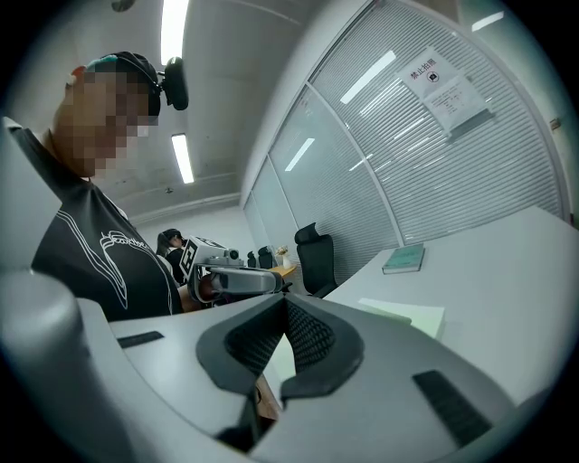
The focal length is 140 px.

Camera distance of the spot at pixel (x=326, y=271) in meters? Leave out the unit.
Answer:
1.18
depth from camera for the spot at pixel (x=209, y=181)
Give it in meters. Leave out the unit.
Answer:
3.19
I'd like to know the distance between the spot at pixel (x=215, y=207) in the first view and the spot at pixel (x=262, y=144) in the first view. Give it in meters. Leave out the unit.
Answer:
2.53
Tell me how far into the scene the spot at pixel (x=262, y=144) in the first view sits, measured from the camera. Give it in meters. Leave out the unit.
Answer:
2.00
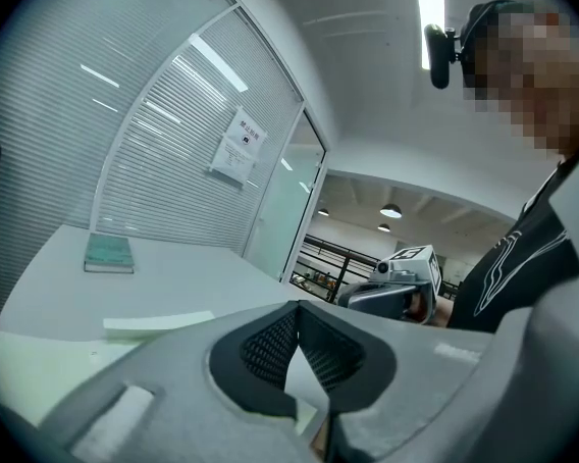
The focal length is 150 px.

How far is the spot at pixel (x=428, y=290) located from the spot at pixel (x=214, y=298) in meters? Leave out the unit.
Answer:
0.58
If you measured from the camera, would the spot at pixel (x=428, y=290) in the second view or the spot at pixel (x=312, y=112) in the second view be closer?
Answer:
spot at pixel (x=428, y=290) in the second view
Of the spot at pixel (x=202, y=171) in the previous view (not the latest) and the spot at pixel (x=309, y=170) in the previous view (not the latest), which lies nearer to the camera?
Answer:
spot at pixel (x=309, y=170) in the previous view (not the latest)
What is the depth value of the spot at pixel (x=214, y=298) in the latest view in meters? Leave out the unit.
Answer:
0.49
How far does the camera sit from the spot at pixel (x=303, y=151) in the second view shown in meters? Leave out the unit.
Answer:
1.77
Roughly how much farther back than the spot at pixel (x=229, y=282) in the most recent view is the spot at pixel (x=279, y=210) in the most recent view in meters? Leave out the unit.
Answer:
1.06
